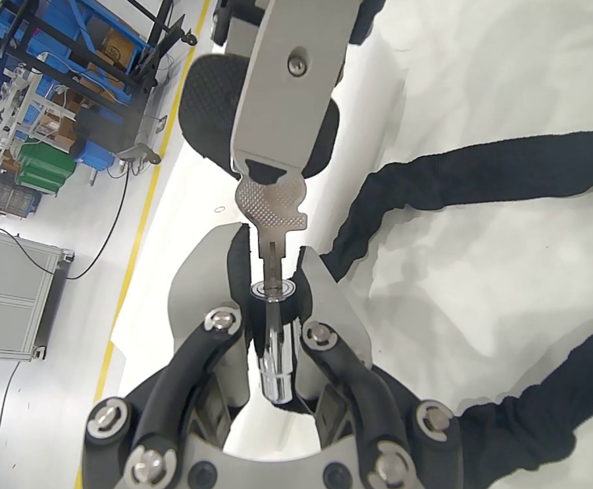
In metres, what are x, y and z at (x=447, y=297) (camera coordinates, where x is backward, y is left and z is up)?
(-0.183, -0.086, -0.030)

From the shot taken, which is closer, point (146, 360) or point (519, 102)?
point (519, 102)

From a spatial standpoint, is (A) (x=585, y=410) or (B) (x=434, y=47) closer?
(A) (x=585, y=410)

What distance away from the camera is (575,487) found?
125 mm

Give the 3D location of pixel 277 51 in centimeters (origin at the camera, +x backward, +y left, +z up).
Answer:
(-7.8, 0.5, 4.7)

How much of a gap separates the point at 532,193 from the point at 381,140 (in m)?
0.11

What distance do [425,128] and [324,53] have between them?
0.17m

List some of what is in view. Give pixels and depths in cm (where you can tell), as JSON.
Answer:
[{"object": "thick black fabric-sleeved cable", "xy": [561, 151]}, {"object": "flat silver metal key", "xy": [272, 213], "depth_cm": 11.3}, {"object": "short polished silver lock cylinder", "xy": [272, 362], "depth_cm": 11.4}]

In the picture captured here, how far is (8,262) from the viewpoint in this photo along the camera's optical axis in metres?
2.32

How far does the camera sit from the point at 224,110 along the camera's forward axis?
0.332 feet

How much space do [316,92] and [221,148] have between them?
4.1 cm

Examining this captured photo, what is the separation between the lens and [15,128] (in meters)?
1.95

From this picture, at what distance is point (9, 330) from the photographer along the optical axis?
2.25 metres

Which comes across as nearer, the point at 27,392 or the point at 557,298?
the point at 557,298

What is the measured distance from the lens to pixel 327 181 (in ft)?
0.70

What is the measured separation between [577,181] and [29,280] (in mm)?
3304

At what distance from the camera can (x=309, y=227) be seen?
0.21 m

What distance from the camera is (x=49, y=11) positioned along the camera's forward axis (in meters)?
2.16
